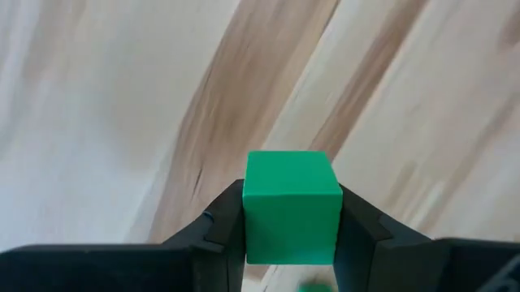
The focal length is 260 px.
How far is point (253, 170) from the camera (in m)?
0.096
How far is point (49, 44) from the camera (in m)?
0.115
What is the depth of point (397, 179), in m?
0.172
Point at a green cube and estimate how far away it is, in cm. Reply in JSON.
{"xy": [293, 194], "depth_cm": 8.2}
